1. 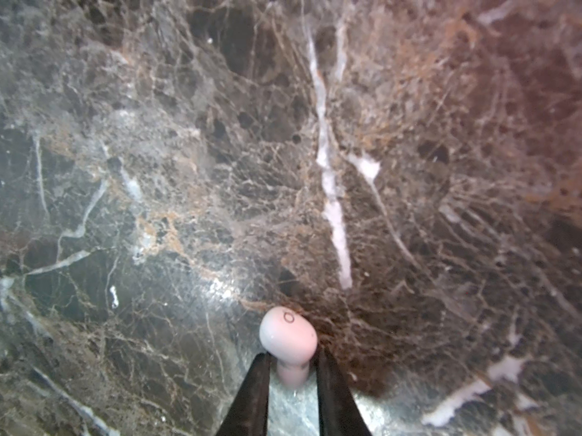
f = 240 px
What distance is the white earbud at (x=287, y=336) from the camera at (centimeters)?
8.9cm
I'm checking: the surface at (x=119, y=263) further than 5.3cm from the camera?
Yep
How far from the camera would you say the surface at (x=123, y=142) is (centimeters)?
10.9cm
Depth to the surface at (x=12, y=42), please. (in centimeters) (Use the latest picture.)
11.9cm
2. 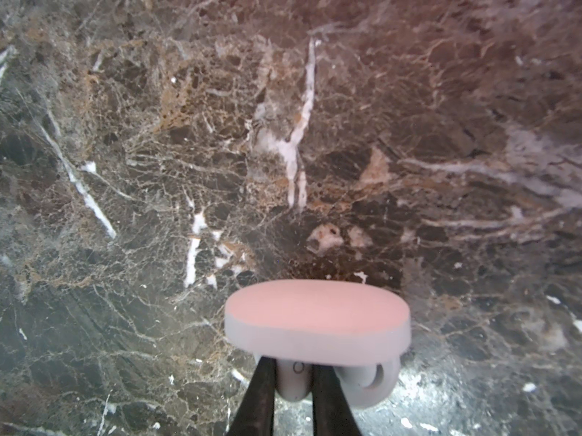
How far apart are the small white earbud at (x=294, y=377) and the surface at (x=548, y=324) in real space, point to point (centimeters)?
10.0cm
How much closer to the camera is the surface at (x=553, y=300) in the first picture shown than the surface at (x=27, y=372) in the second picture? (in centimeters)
9.2cm
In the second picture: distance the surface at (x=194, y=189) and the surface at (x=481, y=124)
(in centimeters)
13.2cm
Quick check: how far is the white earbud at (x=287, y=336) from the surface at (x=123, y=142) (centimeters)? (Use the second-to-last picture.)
10.5cm
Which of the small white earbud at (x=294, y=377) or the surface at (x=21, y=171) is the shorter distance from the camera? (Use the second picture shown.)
The small white earbud at (x=294, y=377)
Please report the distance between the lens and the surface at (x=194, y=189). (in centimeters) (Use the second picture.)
13.0cm
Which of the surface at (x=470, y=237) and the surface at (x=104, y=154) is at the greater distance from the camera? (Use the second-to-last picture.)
The surface at (x=104, y=154)
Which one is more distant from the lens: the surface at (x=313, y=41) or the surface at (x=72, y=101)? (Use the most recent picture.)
The surface at (x=72, y=101)
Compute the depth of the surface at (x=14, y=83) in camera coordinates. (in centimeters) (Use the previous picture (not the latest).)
12.1cm
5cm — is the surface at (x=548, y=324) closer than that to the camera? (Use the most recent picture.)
Nope
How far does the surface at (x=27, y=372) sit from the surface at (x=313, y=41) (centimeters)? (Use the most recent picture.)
27.0cm
